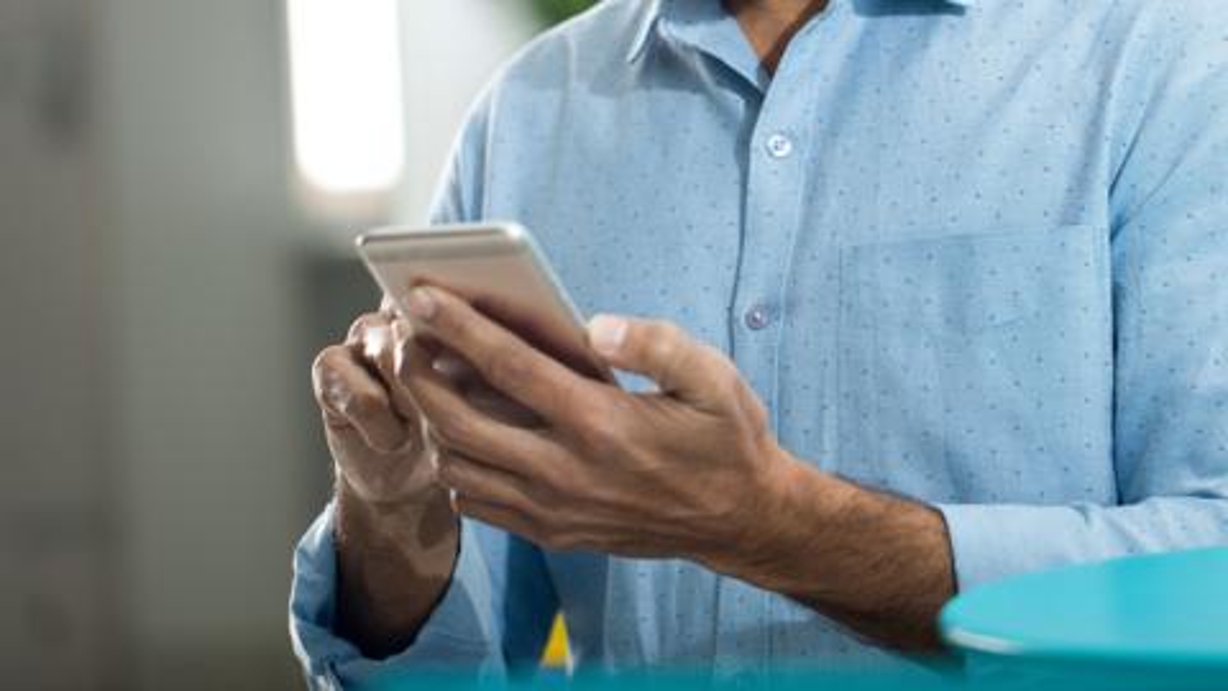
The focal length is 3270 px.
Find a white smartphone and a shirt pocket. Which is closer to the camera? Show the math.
White smartphone: at (484, 282), depth ~ 134.8 cm
Shirt pocket: at (955, 280), depth ~ 159.8 cm
Depths: 134.8 < 159.8
Closer: white smartphone
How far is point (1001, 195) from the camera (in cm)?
159.6
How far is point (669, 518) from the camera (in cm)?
141.6
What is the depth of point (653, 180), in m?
1.708
